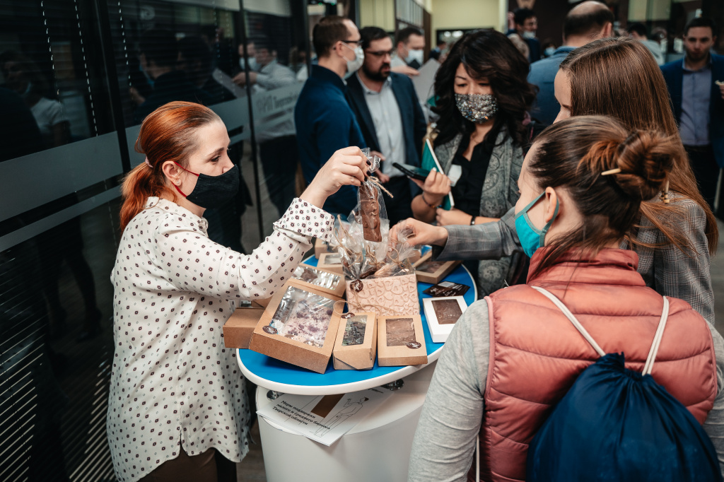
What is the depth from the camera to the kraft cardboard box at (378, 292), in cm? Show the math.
Opposite edges: (347, 301), (417, 294)
True size across the view ≈ 24.4 cm
Apparent size = √((417 − 347)² + (301 − 294)²) = 70 px
Focal length ≈ 500 px
Distance = focal length × true size / apparent size = 500 × 24.4 / 70 = 174.3 cm
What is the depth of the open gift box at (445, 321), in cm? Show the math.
Opposite edges: (444, 297), (444, 342)
True size across the view ≈ 16.2 cm
Apparent size = 342 − 297 = 45 px
Distance = focal length × true size / apparent size = 500 × 16.2 / 45 = 180.0 cm
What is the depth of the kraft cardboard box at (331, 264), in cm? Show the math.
Opposite edges: (316, 266), (342, 266)
True size across the view ≈ 11.3 cm
Apparent size = 342 − 316 = 26 px
Distance = focal length × true size / apparent size = 500 × 11.3 / 26 = 217.3 cm
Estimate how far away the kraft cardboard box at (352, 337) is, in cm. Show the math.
Opposite edges: (357, 312), (357, 369)
True size across the view ≈ 17.5 cm
Apparent size = 369 − 312 = 57 px
Distance = focal length × true size / apparent size = 500 × 17.5 / 57 = 153.5 cm
